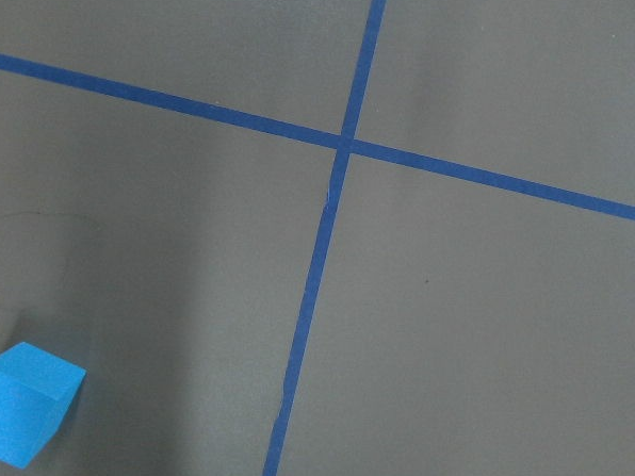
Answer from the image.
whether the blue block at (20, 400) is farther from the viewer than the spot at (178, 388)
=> No
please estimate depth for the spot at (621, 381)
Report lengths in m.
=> Roughly 0.396 m from the viewpoint.
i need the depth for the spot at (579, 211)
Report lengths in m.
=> Roughly 0.380 m from the viewpoint.
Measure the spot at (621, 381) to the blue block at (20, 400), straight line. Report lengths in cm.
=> It's about 43.2 cm.
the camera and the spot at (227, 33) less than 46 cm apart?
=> Yes
